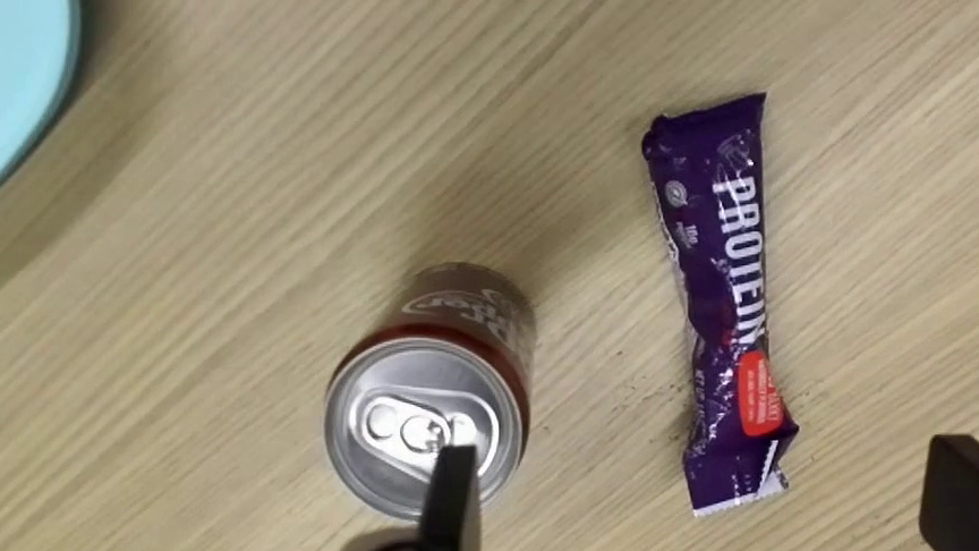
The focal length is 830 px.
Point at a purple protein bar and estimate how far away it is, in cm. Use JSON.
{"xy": [722, 288], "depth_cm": 28.6}
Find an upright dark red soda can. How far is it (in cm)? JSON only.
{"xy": [415, 423], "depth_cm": 22.2}
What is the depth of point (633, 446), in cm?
33.6
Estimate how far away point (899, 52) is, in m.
0.291
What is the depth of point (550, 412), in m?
0.331
